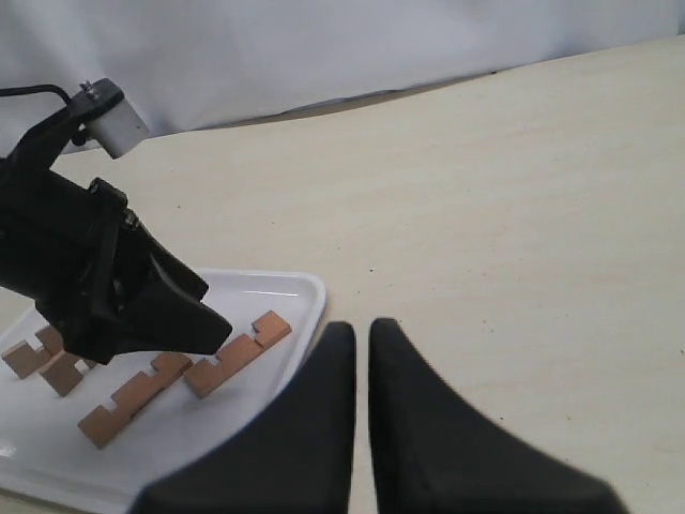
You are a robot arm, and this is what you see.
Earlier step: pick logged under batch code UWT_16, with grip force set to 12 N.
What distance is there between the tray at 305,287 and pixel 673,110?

38.8 centimetres

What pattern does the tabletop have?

Light wood grain

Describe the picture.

A black robotic gripper hovers over a white tray of brown notched blocks on a pale wooden table, with dark gripper fingers at the bottom edge.

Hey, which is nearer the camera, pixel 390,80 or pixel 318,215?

pixel 318,215

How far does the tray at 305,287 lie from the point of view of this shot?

41.0 centimetres

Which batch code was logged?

The batch code logged was UWT_16.

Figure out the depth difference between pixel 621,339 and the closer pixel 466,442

25.5 centimetres

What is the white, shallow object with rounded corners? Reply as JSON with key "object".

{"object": "tray"}

